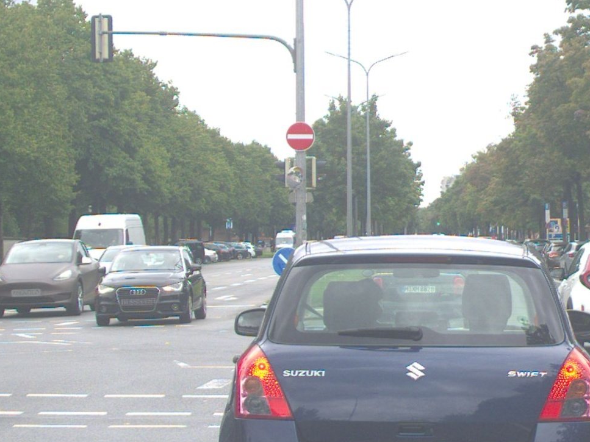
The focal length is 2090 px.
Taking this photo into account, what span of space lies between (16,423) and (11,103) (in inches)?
2200

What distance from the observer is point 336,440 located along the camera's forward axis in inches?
324

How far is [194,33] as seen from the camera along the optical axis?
4324 centimetres

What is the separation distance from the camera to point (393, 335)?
878 cm

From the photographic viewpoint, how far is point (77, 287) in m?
43.5

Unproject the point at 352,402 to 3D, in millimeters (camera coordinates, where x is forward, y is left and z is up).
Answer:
(8266, -227, -713)

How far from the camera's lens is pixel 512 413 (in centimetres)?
822

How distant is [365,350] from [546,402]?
0.75m

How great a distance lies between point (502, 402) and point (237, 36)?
3518 cm

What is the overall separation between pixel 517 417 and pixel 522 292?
1250 millimetres

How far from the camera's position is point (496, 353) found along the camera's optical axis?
8204 millimetres

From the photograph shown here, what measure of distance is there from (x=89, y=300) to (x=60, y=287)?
680mm

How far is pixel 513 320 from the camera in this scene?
340 inches

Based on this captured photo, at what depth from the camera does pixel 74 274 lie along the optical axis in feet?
143

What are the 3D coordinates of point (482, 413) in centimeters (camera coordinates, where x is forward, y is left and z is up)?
(823, -74, -76)

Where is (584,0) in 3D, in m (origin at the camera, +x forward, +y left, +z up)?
(78.39, -10.89, 8.24)

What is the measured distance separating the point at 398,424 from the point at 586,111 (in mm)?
68801

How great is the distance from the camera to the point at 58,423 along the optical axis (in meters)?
16.6
